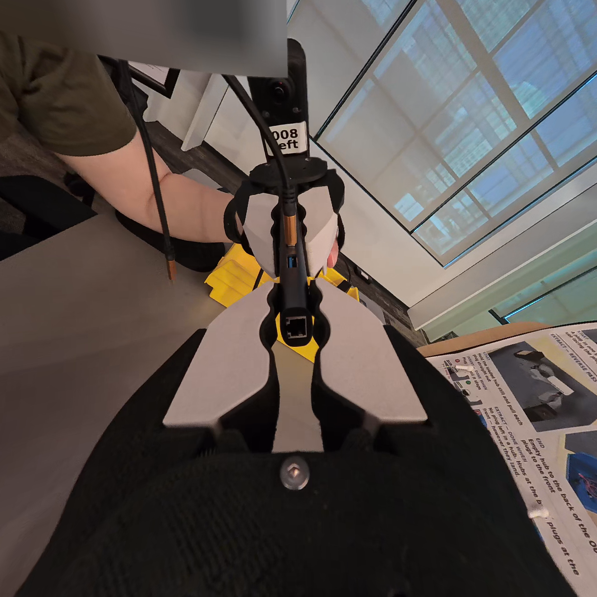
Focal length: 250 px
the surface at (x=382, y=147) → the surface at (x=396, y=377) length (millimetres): 3062
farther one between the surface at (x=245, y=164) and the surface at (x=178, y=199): surface at (x=245, y=164)
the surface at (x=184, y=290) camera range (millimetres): 412
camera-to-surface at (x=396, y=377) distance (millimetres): 75
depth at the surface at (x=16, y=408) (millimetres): 220
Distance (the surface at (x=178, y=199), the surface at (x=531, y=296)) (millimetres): 4663
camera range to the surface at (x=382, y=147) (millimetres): 2567
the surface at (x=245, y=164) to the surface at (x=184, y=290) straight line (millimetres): 2704
